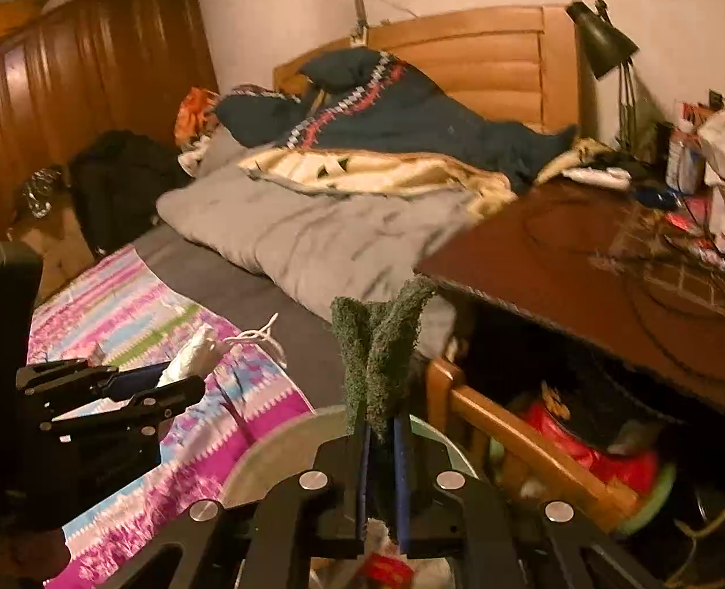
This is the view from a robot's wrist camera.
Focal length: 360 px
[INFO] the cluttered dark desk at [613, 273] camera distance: 349 mm.
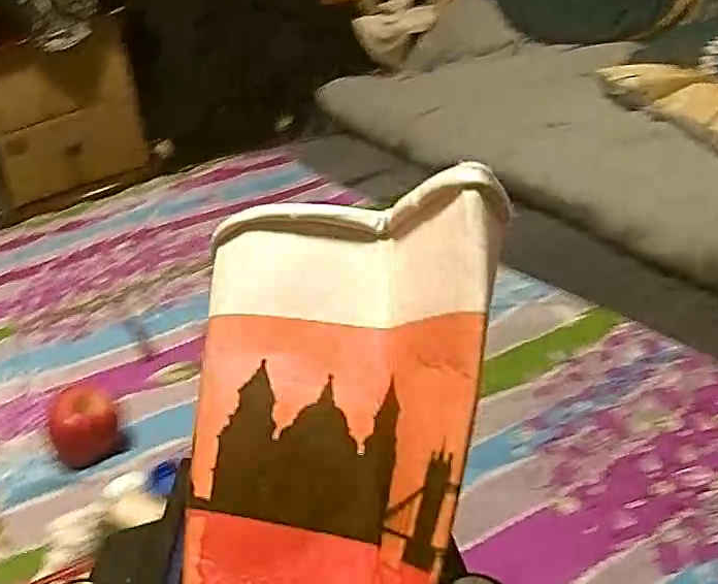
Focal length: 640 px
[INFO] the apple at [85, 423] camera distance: 513 mm.
